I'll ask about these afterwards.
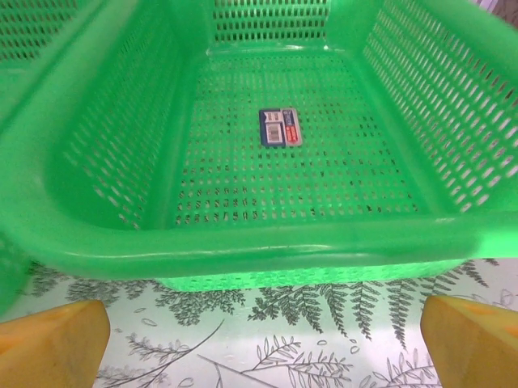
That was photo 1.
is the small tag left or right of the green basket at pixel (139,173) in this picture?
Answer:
Right.
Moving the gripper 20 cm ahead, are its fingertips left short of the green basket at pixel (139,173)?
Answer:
Nope.
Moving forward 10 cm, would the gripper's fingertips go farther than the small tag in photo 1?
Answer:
Nope.
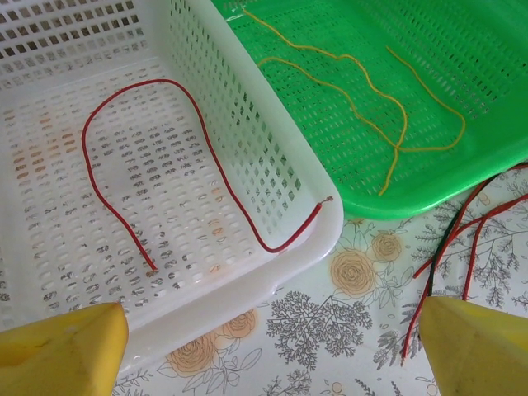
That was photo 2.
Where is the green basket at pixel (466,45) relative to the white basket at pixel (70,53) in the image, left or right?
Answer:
Right.
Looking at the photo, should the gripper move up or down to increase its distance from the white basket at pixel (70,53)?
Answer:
Down.
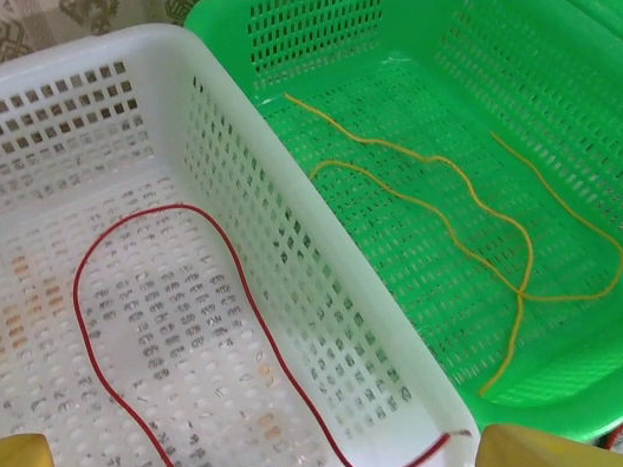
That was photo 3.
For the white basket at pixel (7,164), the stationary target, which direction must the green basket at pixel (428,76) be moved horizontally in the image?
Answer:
Left.
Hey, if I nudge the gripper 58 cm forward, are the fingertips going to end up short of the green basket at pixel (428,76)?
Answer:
Nope.
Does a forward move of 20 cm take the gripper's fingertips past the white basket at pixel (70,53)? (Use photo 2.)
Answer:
Nope.
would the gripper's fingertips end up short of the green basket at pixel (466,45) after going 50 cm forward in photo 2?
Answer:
Nope.
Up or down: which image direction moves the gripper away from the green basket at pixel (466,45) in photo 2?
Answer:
Down.
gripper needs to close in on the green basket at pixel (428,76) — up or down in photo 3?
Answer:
Up.
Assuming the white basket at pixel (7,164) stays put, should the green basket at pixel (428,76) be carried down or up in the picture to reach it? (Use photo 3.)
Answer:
Down.
